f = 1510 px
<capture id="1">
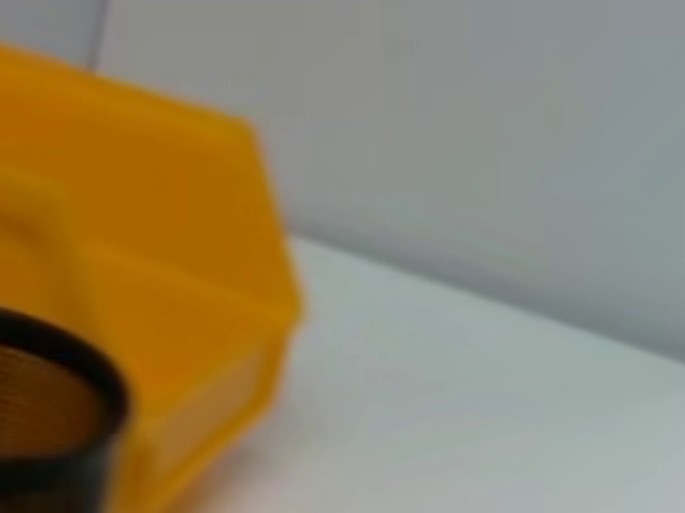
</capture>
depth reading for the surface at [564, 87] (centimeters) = 79
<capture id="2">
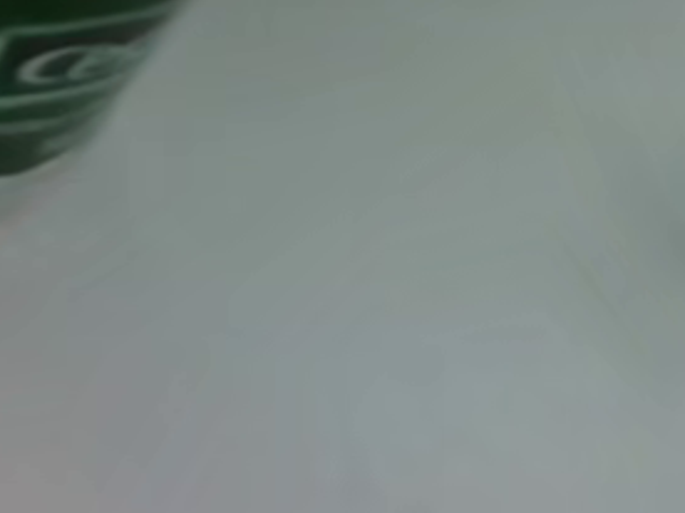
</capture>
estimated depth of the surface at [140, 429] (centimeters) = 22
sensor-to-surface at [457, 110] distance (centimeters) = 28
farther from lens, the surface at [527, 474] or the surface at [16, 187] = surface at [527, 474]
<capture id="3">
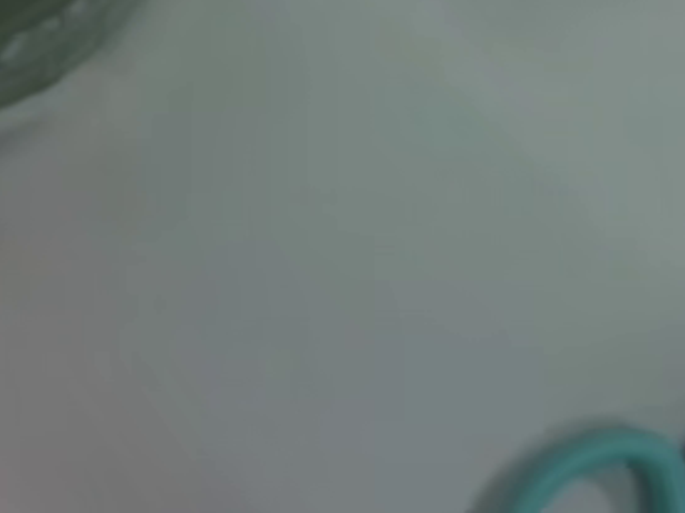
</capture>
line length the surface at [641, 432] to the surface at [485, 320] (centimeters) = 2
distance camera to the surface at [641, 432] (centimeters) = 18
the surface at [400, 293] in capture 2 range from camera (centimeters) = 25
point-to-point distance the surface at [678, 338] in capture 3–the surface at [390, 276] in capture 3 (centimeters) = 4
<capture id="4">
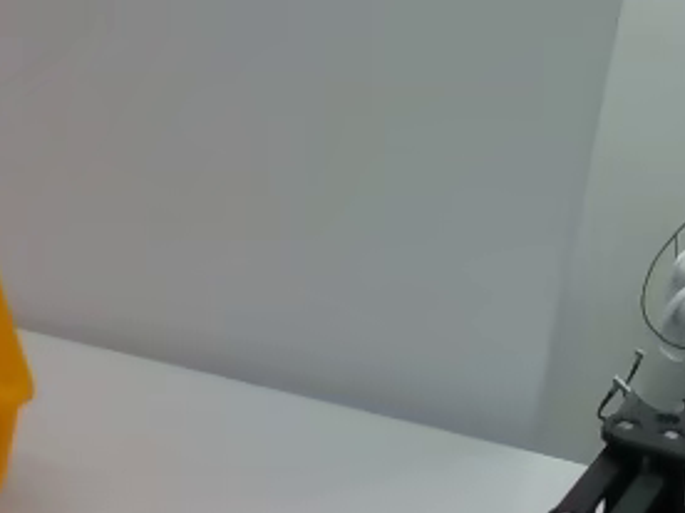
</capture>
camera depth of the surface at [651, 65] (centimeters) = 253
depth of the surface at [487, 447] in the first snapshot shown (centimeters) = 62
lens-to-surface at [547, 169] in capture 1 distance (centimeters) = 81
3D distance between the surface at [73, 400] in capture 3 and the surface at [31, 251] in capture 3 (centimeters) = 2
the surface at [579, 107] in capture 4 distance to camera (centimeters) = 80
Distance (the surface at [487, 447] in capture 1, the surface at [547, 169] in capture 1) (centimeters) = 23
